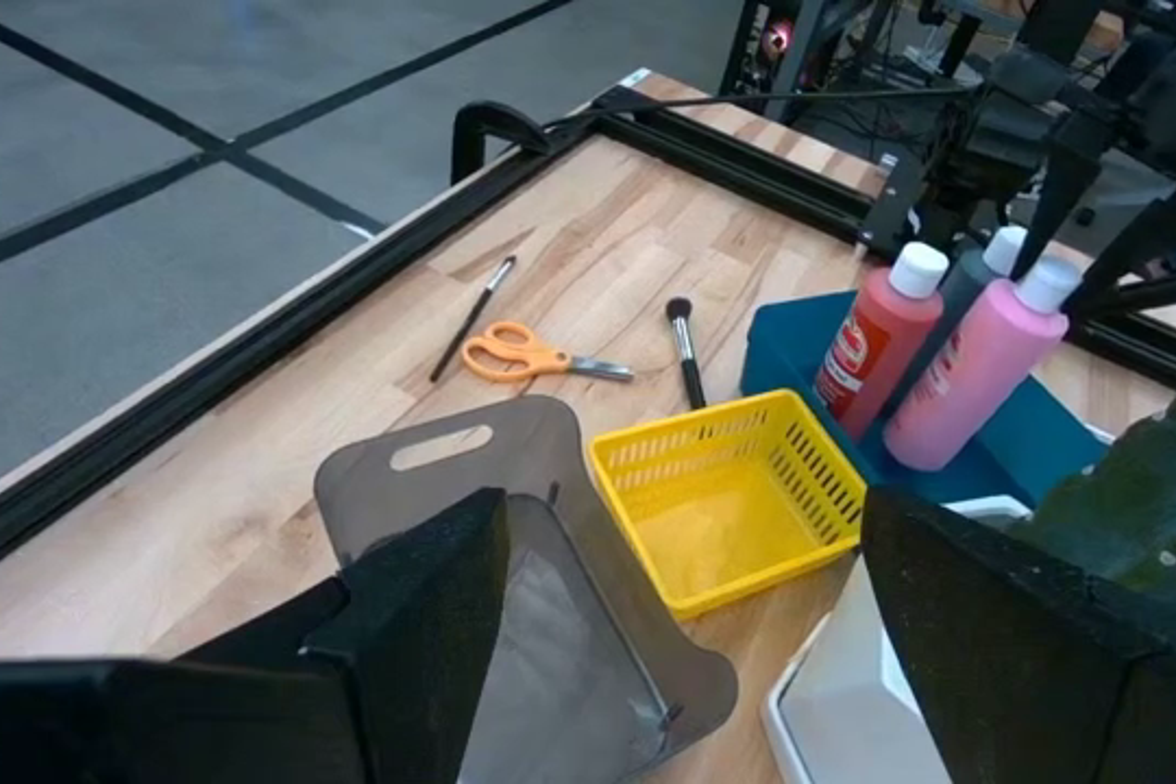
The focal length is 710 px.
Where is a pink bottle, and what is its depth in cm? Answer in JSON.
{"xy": [1013, 325], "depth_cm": 39.3}
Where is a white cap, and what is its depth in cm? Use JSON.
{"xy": [922, 264], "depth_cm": 40.4}
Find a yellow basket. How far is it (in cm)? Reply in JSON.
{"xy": [732, 491], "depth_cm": 47.4}
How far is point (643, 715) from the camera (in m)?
0.368
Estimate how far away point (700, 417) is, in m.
0.442
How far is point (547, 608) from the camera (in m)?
0.398
